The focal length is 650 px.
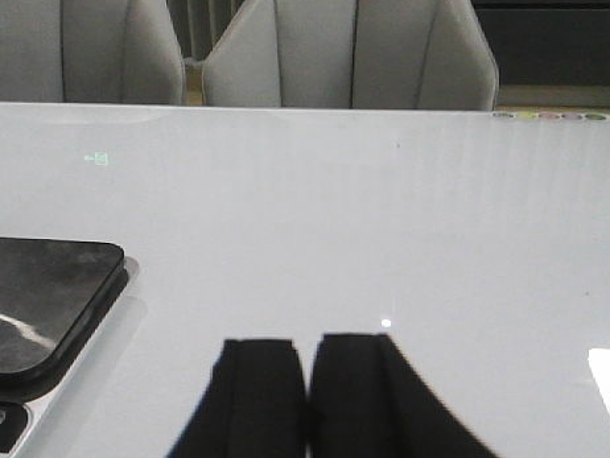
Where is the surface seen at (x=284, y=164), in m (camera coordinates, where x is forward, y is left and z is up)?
(0.700, 0.022, 0.070)

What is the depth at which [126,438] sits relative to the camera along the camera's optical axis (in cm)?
35.0

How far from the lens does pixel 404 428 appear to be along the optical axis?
84mm

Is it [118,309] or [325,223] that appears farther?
[325,223]

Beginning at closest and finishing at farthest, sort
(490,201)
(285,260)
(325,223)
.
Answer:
(285,260) < (325,223) < (490,201)

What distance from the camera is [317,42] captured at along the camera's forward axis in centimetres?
112.6

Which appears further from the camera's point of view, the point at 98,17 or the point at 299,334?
the point at 98,17

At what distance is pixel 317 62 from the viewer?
1.13m

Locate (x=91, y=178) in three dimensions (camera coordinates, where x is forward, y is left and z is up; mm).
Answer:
(672, 222, 52)

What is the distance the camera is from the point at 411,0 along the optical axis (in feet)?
3.54

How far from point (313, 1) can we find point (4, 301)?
33.98 inches

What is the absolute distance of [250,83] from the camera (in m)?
1.10

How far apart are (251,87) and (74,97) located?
347 mm

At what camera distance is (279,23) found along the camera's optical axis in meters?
1.11

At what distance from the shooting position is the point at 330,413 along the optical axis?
9.3cm

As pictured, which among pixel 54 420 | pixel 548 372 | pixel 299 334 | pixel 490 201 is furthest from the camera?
pixel 490 201

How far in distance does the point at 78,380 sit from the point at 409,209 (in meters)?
0.33

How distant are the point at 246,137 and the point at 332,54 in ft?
1.39

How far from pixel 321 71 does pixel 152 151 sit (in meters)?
0.48

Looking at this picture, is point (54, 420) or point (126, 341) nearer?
point (54, 420)

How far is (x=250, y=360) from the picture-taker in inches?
4.14

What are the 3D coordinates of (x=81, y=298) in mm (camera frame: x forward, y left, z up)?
(402, 138, -43)

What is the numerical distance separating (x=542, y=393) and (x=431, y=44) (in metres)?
0.79
